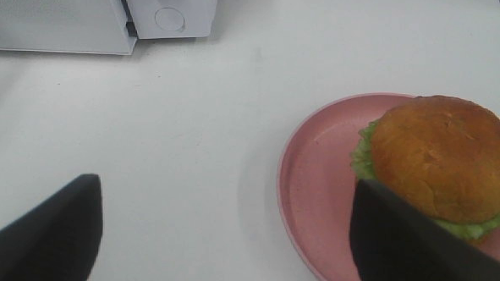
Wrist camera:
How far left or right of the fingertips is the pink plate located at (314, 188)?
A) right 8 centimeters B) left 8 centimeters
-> A)
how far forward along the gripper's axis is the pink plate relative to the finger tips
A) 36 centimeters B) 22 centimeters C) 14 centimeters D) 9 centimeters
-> B)
